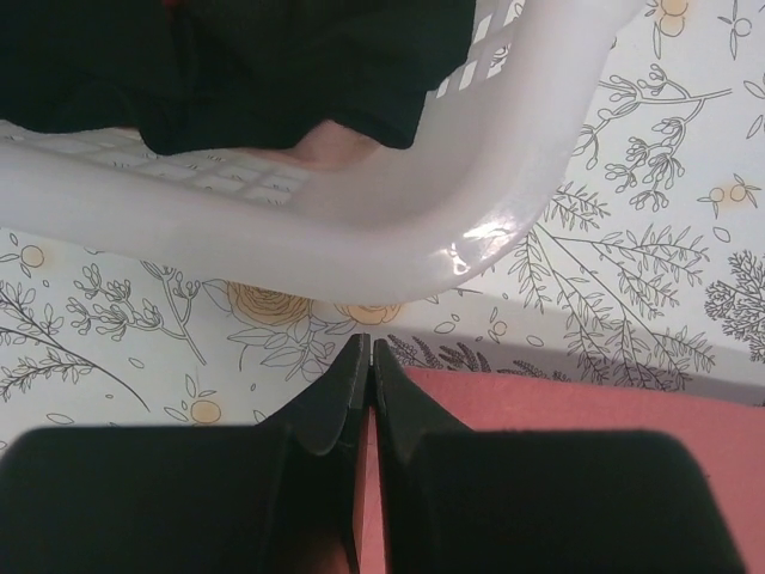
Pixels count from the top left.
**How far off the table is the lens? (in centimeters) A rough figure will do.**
19 centimeters.

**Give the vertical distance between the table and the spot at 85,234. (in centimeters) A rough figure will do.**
11 centimeters.

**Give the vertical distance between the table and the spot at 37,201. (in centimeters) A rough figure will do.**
11 centimeters.

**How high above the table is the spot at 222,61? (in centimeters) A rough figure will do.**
8 centimeters.

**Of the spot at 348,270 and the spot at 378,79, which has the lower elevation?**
The spot at 378,79.

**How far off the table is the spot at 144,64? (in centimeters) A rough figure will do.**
9 centimeters.

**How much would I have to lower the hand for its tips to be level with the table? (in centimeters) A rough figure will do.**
5 centimeters.

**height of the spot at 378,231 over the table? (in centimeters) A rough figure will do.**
10 centimeters.

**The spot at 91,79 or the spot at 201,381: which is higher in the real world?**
The spot at 91,79.

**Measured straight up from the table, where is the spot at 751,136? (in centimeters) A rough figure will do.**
0 centimeters.

